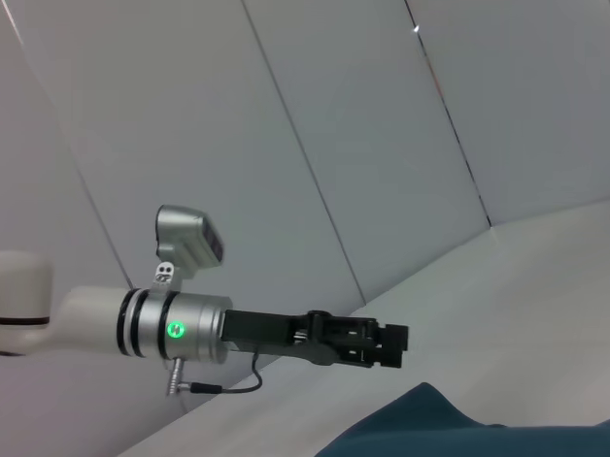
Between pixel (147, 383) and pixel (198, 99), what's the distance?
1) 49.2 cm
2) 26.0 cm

1) 49.2 cm

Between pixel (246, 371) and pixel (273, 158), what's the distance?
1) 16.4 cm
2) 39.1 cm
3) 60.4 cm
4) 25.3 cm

2) 39.1 cm

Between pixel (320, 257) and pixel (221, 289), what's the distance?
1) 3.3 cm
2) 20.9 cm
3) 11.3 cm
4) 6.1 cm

2) 20.9 cm

